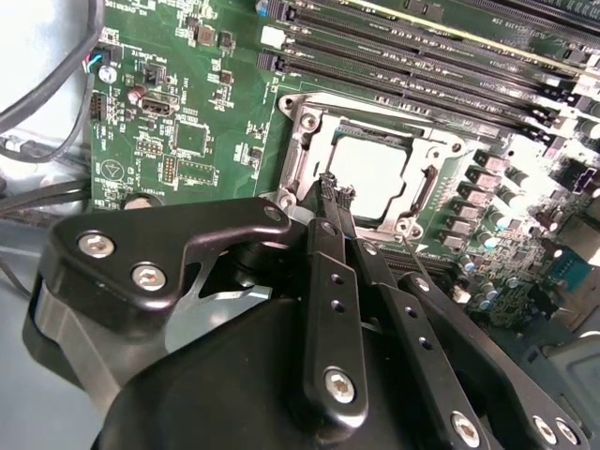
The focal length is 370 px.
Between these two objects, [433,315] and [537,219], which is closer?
[433,315]

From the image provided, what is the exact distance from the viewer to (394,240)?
9.00 inches

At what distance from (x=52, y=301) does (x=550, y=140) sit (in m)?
0.214

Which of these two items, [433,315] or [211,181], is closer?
[433,315]

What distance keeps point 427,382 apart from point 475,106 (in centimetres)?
15.9

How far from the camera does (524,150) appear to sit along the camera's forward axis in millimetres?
203

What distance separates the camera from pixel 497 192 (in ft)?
0.710

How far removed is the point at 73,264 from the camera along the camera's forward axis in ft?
0.227

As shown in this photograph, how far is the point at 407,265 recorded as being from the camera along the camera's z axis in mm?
239

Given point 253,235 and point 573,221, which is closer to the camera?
point 253,235

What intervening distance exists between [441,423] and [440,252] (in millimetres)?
183

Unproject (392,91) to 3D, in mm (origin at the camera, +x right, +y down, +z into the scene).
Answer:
(46, -65, 183)

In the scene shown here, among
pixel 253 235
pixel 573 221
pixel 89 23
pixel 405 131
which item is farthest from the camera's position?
pixel 573 221

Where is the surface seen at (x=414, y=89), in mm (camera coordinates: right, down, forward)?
(57, -65, 182)

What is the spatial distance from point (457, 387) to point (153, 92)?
17.4 cm

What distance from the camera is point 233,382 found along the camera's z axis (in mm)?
66

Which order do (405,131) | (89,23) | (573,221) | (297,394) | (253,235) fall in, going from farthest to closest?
(573,221) → (405,131) → (89,23) → (253,235) → (297,394)

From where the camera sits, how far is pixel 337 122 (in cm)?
18.5

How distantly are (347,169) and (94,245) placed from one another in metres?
0.143

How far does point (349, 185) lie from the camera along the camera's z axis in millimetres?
202

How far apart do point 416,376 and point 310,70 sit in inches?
5.74

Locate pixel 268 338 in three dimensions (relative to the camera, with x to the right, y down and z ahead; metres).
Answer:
(-0.006, 0.025, 0.079)

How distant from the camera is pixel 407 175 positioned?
0.656 ft
